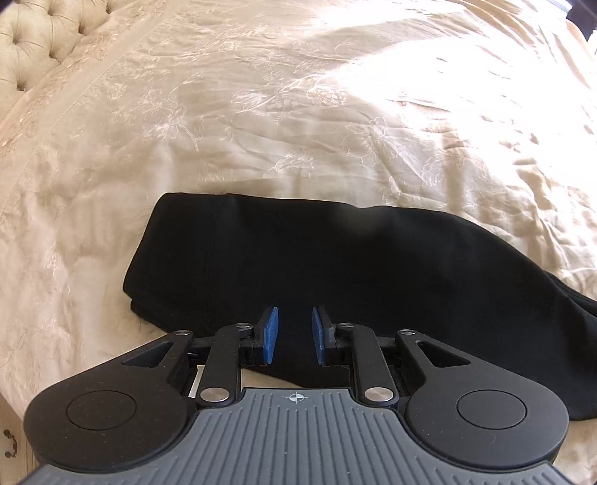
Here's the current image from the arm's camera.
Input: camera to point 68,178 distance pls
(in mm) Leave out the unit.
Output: 344
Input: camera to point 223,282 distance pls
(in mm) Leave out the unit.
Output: 237
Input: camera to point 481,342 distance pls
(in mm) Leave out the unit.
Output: 206
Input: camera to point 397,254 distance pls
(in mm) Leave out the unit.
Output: 236
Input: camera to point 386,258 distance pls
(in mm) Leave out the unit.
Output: 238
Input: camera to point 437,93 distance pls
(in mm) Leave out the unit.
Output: 330
